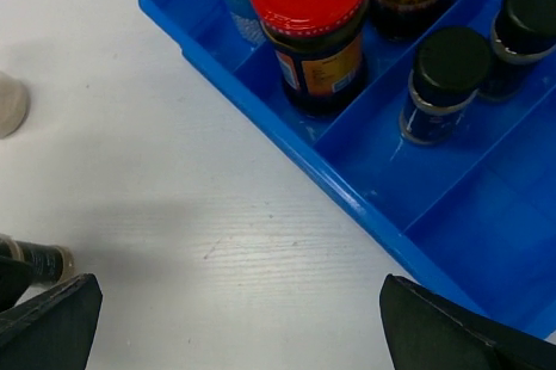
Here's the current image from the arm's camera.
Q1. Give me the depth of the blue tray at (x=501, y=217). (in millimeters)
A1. 334 mm

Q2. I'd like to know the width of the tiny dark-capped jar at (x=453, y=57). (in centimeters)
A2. 3.7 cm

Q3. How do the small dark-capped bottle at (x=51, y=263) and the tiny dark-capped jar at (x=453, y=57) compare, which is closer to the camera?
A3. the tiny dark-capped jar

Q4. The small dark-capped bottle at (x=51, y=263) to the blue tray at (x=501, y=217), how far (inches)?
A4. 13.8 in

